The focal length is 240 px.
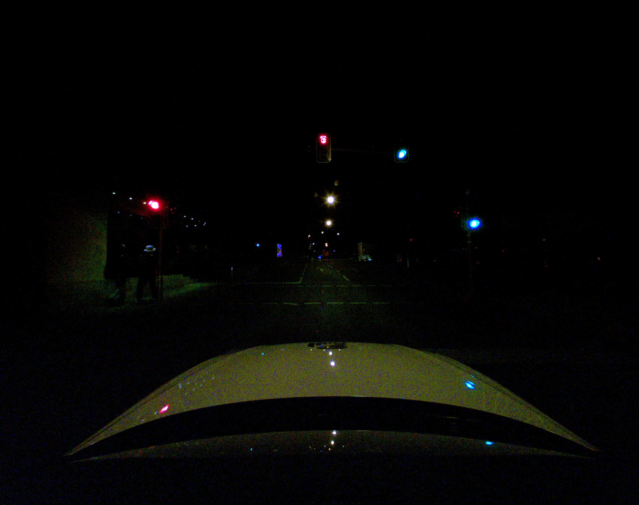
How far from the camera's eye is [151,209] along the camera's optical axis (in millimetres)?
8707

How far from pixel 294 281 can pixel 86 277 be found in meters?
8.33

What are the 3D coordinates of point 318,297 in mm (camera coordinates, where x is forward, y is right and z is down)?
(8338, -206, 1591)

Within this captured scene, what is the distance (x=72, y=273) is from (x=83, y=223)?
4.59ft

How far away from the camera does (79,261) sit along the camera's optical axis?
6550 millimetres

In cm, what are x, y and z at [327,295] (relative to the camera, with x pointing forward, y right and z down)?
(874, 12, 160)

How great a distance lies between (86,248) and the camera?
6736 mm

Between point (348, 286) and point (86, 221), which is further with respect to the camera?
point (348, 286)

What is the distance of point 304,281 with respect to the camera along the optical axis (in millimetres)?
13225

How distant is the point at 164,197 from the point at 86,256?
3.34 m

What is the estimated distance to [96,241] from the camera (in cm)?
704

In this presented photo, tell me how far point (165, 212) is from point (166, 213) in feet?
0.10

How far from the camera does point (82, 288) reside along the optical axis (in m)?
6.62

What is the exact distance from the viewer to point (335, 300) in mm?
7823

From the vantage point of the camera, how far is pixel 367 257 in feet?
103

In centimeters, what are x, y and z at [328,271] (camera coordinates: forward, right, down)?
(2084, 42, 172)

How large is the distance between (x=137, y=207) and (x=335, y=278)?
10.1 meters

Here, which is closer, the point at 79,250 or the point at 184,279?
the point at 79,250

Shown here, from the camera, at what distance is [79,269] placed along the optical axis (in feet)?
21.5

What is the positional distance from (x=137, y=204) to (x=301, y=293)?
20.5 feet
